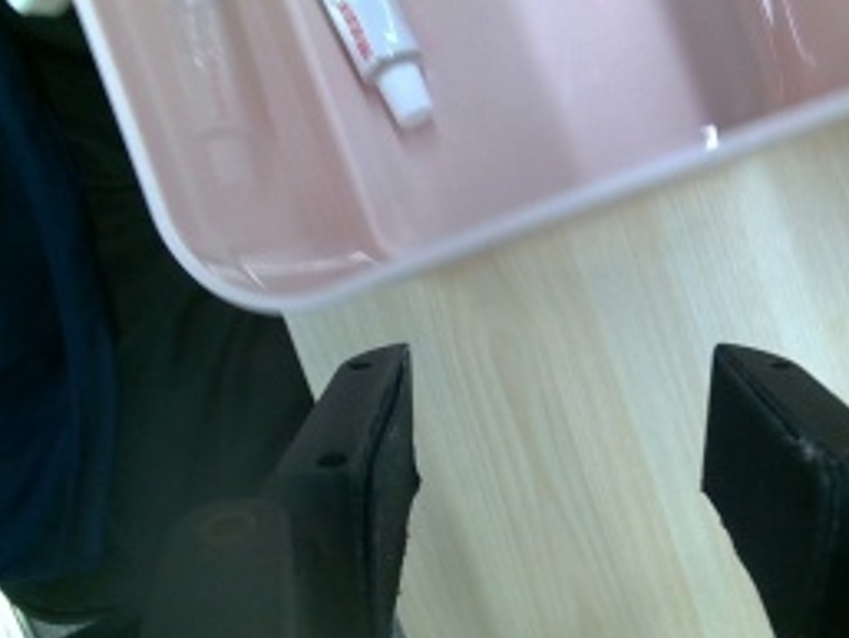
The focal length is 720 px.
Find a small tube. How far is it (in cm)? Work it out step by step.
Position in the image: (365, 21)
Edges: (348, 49), (404, 21)
Span in pixels = sqrt((404 - 348)**2 + (49 - 21)**2) = 63 px
Real span ~ 2.1 cm
Distance = focal length * real span / span in pixels = 720 * 2.1 / 63 = 24.0 cm
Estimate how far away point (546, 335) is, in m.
0.26
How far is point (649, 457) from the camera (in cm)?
26.0
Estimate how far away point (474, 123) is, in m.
0.25
